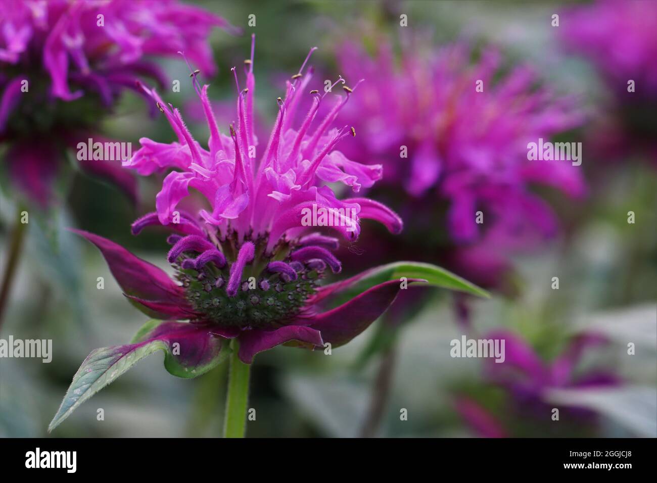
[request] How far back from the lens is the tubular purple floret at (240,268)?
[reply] approximately 17.6 centimeters
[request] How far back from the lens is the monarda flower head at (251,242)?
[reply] approximately 18.1 centimeters
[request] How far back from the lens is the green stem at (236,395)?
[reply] approximately 18.1 centimeters
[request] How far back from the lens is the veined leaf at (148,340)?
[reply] approximately 17.6 centimeters
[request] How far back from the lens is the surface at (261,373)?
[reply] approximately 35.6 centimeters
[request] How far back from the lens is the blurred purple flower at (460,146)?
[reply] approximately 26.6 centimeters
